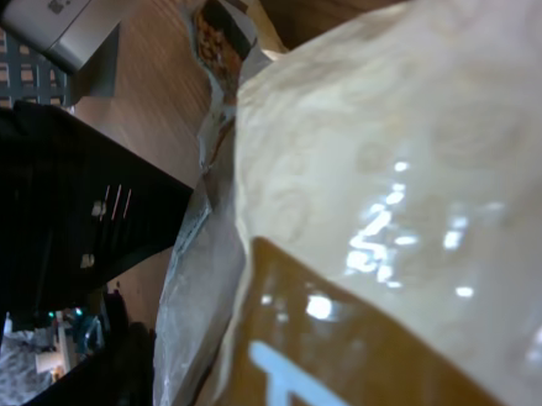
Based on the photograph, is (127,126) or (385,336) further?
(127,126)

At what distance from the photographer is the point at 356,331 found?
0.282 ft

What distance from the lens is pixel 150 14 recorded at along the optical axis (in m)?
0.30

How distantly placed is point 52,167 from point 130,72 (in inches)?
10.30

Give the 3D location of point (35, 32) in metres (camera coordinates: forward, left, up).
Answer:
(0.118, 0.069, 0.050)

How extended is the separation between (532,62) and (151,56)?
28.2cm

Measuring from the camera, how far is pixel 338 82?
4.49 inches

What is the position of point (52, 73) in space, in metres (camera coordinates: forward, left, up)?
(0.382, 0.207, 0.123)

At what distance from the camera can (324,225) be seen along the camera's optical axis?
100mm

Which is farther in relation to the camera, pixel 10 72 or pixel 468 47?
pixel 10 72

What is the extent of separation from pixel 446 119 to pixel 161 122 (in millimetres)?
241

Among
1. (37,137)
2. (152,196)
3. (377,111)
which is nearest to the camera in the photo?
(377,111)

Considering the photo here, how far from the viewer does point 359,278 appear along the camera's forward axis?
91 millimetres

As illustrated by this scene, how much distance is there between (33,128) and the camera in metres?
0.13

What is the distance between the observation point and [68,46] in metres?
0.12

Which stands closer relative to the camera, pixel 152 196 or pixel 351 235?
pixel 351 235

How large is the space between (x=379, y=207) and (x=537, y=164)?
0.108 feet

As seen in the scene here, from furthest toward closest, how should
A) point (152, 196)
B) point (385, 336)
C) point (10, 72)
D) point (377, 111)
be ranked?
point (10, 72)
point (152, 196)
point (377, 111)
point (385, 336)

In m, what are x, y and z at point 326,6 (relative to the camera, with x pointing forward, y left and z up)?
(0.134, -0.019, 0.067)

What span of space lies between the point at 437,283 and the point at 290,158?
5.1cm

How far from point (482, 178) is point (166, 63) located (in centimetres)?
24.4

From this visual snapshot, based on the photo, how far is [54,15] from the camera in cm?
11.9

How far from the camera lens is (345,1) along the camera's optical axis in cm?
12.6
